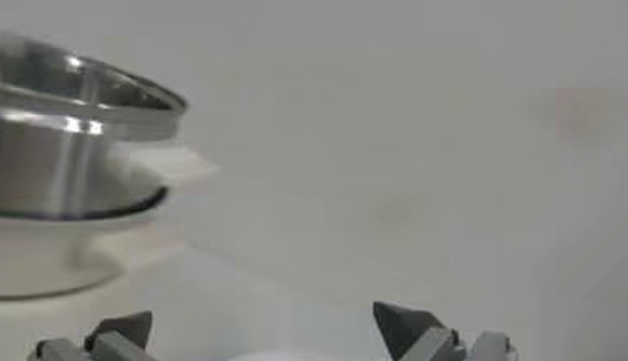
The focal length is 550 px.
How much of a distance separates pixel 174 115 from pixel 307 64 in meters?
0.34

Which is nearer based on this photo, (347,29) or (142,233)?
(142,233)

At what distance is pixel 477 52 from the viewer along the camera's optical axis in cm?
68.5

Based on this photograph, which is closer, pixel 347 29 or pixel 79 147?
pixel 79 147

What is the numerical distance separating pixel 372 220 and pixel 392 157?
0.09m

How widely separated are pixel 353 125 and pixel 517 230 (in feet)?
0.79

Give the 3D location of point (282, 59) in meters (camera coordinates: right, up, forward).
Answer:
(-0.042, 0.153, 0.697)

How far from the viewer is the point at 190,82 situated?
0.71 m

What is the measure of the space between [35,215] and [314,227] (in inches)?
18.43

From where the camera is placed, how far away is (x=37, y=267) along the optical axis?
308 millimetres

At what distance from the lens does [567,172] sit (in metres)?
0.70

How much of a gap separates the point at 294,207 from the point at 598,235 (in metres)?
0.37

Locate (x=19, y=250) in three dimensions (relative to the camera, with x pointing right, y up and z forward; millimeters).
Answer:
(-170, -40, 296)

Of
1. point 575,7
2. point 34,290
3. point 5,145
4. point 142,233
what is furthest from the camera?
point 575,7

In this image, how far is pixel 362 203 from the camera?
723 millimetres

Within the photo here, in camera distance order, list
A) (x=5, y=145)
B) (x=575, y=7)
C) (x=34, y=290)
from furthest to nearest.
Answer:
1. (x=575, y=7)
2. (x=34, y=290)
3. (x=5, y=145)

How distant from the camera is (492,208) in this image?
2.345ft

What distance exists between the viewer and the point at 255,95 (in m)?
0.71

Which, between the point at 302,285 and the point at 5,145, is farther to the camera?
the point at 302,285

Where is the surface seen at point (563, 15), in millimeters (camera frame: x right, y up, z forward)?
(283, 189, 673)

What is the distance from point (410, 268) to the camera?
0.73 m

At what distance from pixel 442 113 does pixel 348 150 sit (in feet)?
0.40

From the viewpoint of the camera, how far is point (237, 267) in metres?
0.74
